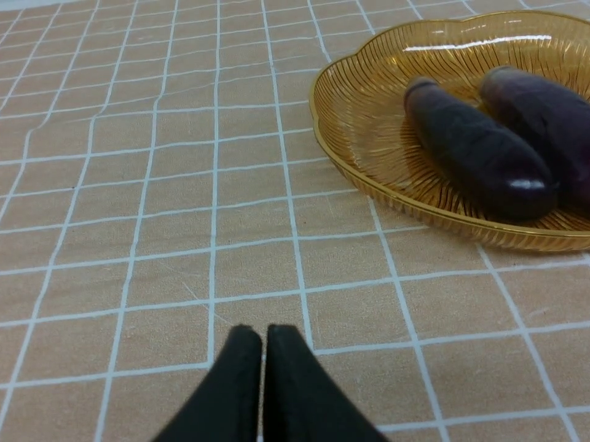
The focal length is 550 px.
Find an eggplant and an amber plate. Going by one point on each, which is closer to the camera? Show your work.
Eggplant: pixel (492, 166), depth ≈ 28.6 cm
Amber plate: pixel (585, 54), depth ≈ 37.9 cm
Compare the depths: 28.6 < 37.9
Closer to the camera: eggplant
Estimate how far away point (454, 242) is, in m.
0.299
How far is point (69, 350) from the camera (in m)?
0.276
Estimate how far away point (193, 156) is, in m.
0.391
